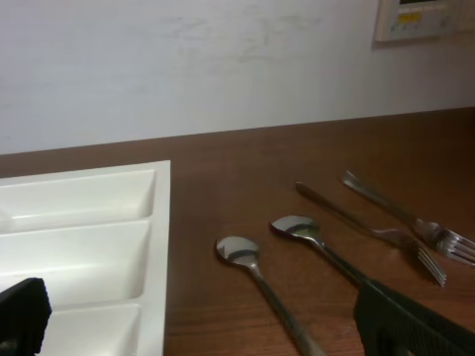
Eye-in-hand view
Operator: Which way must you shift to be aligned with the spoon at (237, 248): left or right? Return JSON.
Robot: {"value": "right"}
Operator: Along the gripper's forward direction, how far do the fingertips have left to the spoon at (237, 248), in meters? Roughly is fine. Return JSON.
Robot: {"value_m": 0.22}
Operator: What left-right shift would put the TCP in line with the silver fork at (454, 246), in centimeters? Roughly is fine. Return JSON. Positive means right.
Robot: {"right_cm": 26}
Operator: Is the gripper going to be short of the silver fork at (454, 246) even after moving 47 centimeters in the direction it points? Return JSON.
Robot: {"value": false}
